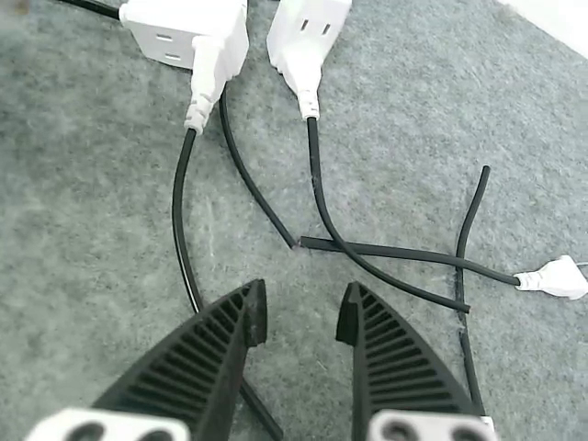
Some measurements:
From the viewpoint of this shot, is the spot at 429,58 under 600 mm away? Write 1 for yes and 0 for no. 1
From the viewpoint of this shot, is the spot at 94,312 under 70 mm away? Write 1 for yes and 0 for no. 0
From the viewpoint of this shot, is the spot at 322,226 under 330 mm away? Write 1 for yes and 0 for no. 1
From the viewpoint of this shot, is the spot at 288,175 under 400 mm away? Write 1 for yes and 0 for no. 1
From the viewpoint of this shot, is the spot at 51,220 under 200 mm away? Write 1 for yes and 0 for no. 1
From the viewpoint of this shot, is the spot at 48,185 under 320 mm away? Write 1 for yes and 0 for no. 1
